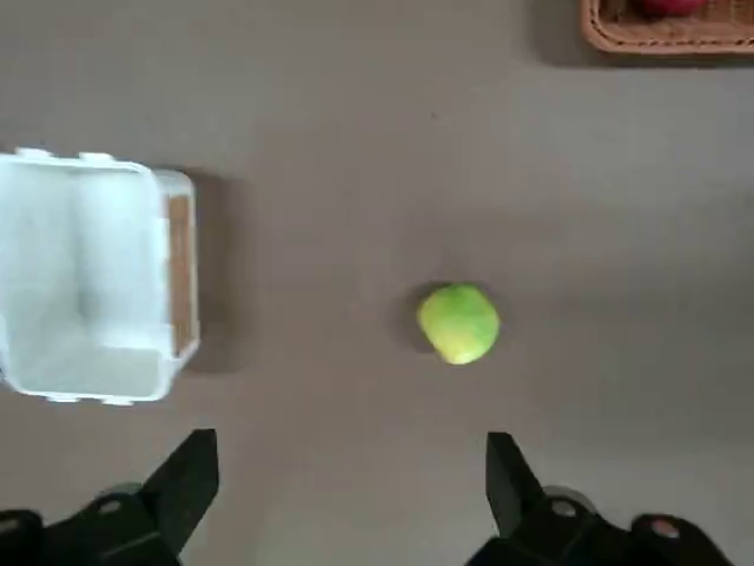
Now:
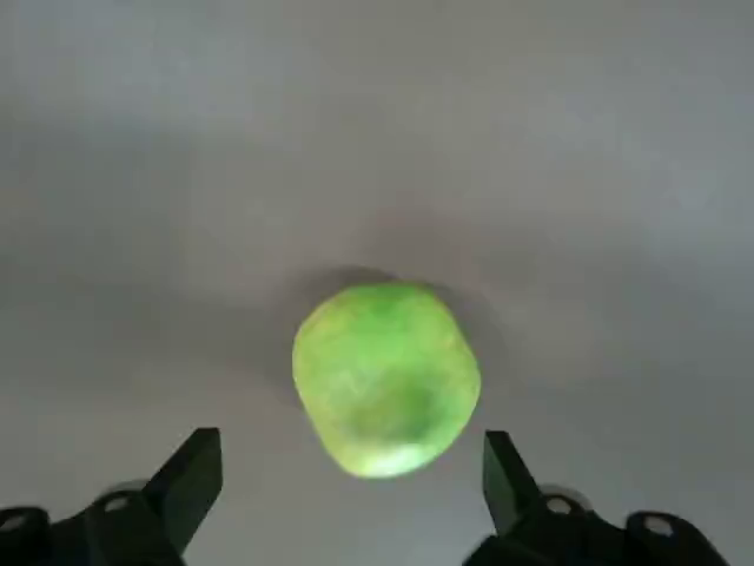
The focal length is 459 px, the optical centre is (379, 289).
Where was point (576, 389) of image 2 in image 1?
[541, 317]
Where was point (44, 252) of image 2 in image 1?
[292, 301]
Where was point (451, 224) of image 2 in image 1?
[471, 255]
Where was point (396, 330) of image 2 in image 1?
[461, 302]
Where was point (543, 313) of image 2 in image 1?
[519, 285]
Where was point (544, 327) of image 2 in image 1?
[521, 291]
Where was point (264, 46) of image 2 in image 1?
[381, 198]
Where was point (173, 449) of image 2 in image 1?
[359, 385]
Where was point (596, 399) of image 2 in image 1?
[551, 319]
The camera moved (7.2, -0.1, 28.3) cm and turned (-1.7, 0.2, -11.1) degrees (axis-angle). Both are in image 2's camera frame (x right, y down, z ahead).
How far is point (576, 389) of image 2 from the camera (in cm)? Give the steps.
In image 1: (541, 317)
Lens distortion: small
Corrected for the turn = (541, 317) rotated by (1.7, -0.2, 11.1) degrees = (532, 334)
Shift in y = 334 − 389 = -55 px
Pixels from centre = 334 − 289 = 45 px
Depth = (focal length × move down − pixels from centre × move ahead) ÷ shift = (459 × (-0.1) − 45 × 28.3) ÷ (-55) = (-45.9 − 1273.5) ÷ (-55) = -1319.4 ÷ (-55) = 24.0 cm
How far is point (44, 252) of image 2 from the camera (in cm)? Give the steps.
In image 1: (292, 301)
Lens distortion: small
Corrected for the turn = (292, 301) rotated by (1.7, -0.2, 11.1) degrees = (291, 270)
Shift in x = 291 − 44 = 247 px
Pixels from centre = 291 − 379 = -88 px
Depth = (focal length × move right − pixels from centre × move ahead) ÷ shift = (459 × 7.2 − (-88) × 28.3) ÷ 247 = (3304.8 − (-2490.4)) ÷ 247 = 5795.2 ÷ 247 = 23.5 cm
